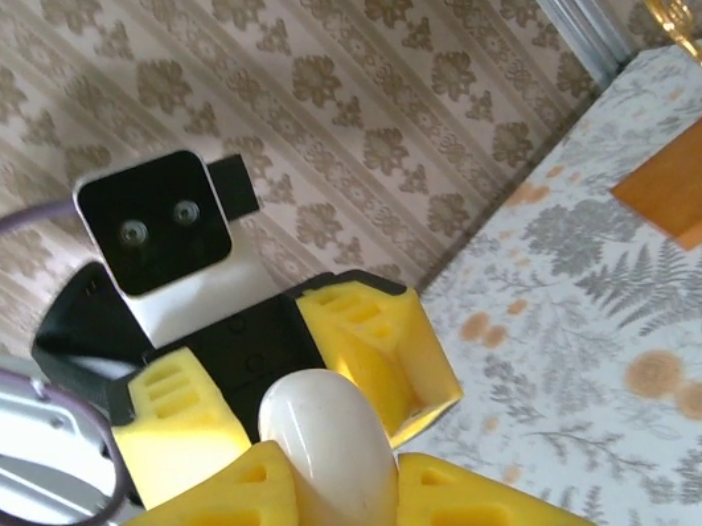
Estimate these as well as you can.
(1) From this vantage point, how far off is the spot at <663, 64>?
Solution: about 64.6cm
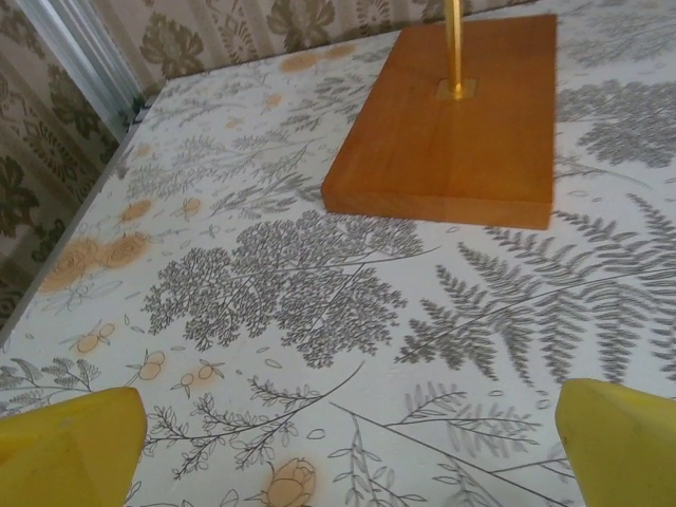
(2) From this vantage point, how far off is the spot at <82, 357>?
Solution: about 21.5cm
